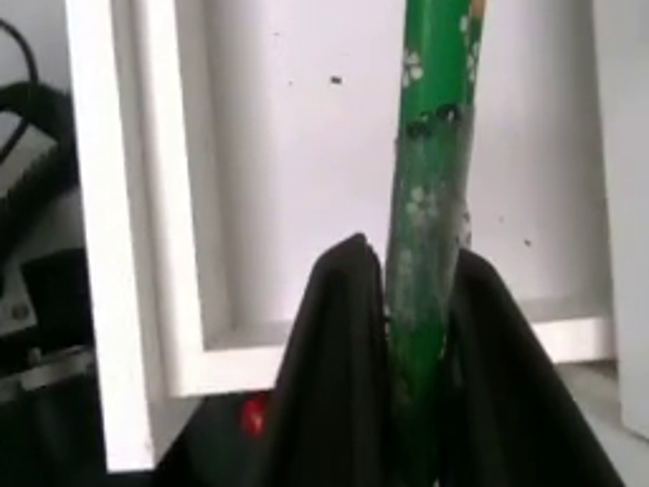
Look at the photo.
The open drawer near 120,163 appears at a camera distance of 31.3 cm.
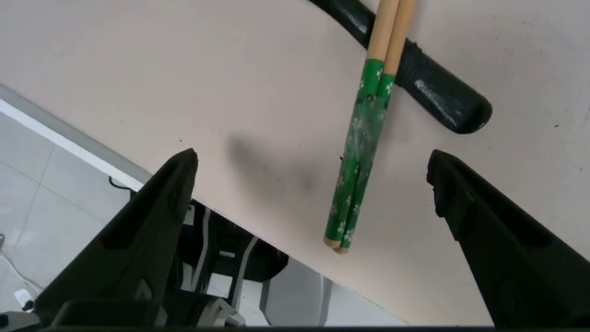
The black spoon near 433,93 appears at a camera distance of 13.3 cm.
